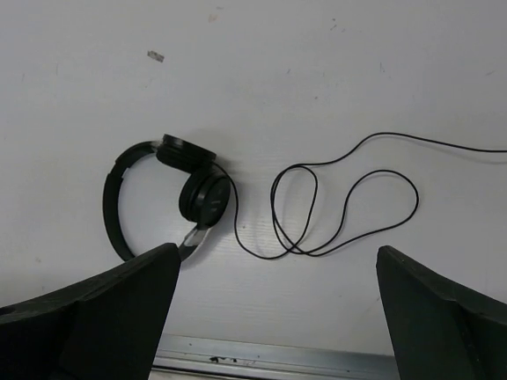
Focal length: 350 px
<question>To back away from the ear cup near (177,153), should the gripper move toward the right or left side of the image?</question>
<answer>Right</answer>
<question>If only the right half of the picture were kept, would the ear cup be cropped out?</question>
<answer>Yes</answer>
